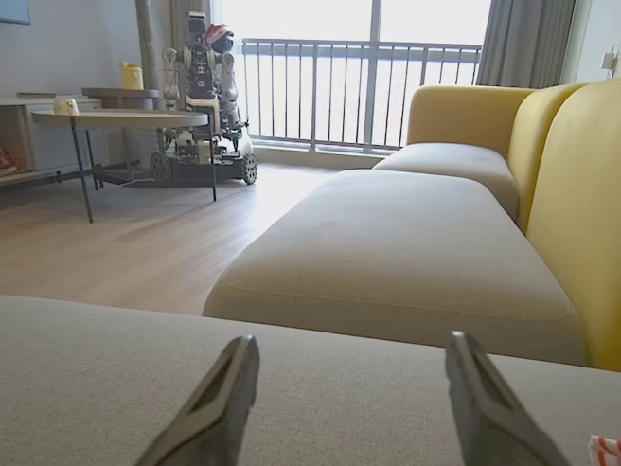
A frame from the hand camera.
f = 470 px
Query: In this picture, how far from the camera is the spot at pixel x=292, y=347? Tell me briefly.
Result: The spot at pixel x=292, y=347 sits 0.431 metres from the camera.
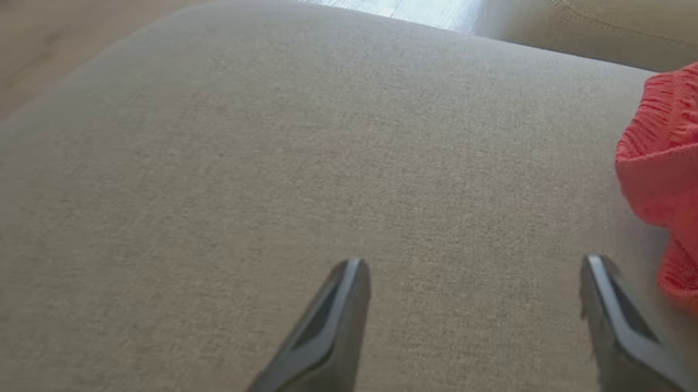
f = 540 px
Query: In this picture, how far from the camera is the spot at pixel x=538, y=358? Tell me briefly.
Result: The spot at pixel x=538, y=358 sits 0.168 metres from the camera.
